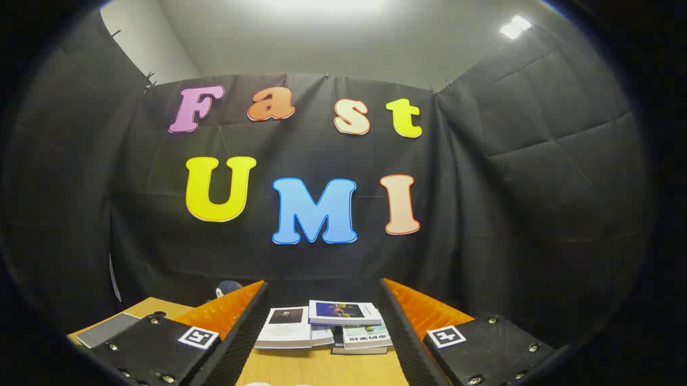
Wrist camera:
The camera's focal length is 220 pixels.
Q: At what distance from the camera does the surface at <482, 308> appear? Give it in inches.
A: 24.8 inches
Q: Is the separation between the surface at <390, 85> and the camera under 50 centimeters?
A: no
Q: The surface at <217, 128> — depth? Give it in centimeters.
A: 89.0 centimeters
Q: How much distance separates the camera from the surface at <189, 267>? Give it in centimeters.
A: 73.7 centimeters
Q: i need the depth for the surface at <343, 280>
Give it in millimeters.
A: 888 millimeters
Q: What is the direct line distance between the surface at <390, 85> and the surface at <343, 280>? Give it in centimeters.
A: 121.5 centimeters
